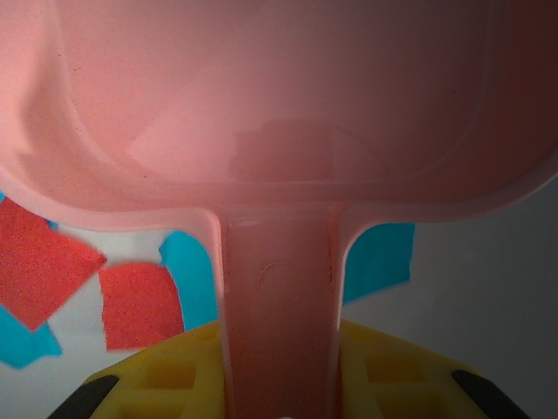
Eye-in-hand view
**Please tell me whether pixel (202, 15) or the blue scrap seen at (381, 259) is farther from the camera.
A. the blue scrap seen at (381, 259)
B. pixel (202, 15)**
A

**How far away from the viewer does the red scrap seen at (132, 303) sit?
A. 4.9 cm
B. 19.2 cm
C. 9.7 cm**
B

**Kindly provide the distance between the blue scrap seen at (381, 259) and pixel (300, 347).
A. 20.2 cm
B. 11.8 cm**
B

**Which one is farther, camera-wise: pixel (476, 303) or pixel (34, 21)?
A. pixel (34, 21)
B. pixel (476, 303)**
B

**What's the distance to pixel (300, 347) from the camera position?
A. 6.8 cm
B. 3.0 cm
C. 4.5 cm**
A

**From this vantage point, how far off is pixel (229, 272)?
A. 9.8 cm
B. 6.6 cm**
B

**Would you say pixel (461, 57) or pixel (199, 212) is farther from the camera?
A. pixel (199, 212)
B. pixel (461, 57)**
B

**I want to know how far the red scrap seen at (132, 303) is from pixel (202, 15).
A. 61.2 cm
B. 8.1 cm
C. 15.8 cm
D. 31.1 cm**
C

